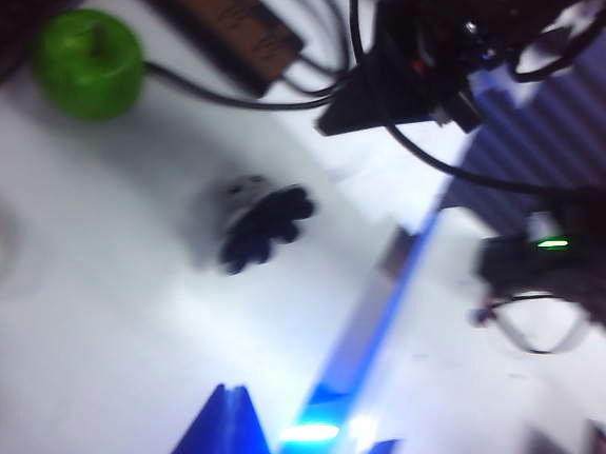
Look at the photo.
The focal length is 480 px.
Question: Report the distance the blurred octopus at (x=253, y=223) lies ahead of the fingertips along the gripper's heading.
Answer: 25.9 centimetres

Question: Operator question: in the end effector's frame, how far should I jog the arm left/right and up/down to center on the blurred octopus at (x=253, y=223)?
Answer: 1.3 centimetres left / 12.0 centimetres down

